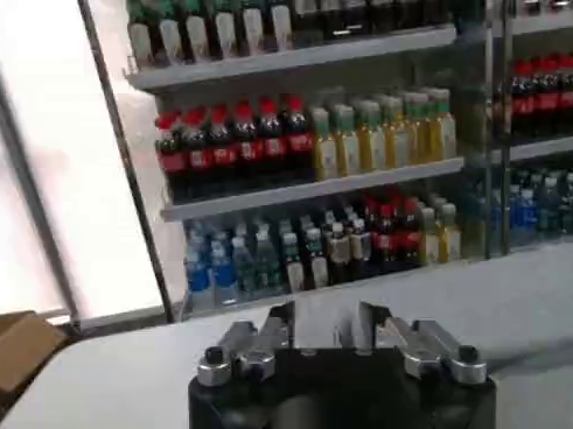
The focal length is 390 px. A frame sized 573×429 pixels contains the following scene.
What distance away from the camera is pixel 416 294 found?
355 mm

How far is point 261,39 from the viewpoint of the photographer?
1030 mm

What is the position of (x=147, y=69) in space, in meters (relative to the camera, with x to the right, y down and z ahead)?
(-0.362, -0.379, 1.026)

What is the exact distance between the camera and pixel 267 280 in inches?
45.85

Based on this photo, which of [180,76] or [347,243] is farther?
[347,243]

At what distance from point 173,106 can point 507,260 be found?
1216 mm

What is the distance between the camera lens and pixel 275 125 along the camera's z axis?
106.9 cm

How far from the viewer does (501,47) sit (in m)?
0.930

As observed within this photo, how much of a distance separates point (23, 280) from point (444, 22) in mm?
1965

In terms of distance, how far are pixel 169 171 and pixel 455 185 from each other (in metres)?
0.889

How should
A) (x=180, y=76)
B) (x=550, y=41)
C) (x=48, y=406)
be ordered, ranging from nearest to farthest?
(x=48, y=406) < (x=180, y=76) < (x=550, y=41)

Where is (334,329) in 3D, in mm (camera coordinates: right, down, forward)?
(40, 96, 319)

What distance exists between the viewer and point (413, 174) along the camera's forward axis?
43.46 inches

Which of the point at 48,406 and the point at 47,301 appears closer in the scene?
the point at 48,406

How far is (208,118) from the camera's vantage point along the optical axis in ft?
3.618

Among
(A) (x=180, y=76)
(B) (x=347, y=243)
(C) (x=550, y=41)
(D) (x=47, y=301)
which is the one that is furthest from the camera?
(D) (x=47, y=301)

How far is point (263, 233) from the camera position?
45.19 inches

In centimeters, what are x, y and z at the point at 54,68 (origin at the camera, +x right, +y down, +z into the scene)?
(-90.0, -56.8, 153.9)

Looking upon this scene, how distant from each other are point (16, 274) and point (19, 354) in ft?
1.320

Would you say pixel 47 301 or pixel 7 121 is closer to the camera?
pixel 7 121

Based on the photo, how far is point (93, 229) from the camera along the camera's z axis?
172.8 cm

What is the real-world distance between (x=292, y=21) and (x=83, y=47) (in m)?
0.943

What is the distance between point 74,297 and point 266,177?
1.250m
